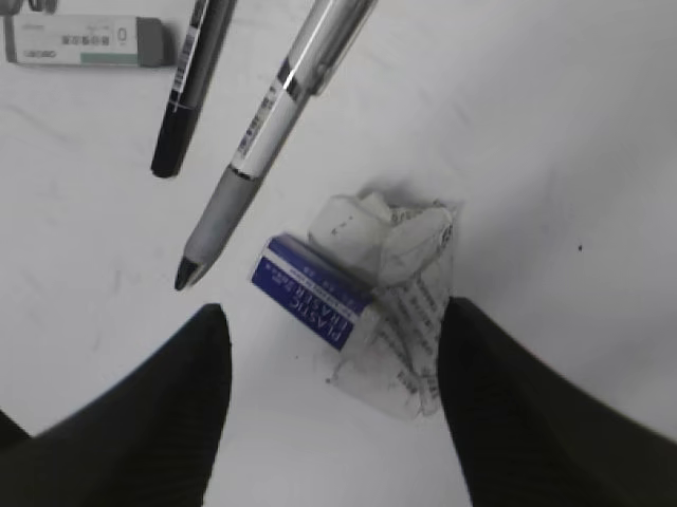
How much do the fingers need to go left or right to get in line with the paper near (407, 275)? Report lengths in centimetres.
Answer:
Should be 2.4 centimetres right.
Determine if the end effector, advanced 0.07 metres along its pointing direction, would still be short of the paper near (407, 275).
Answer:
No
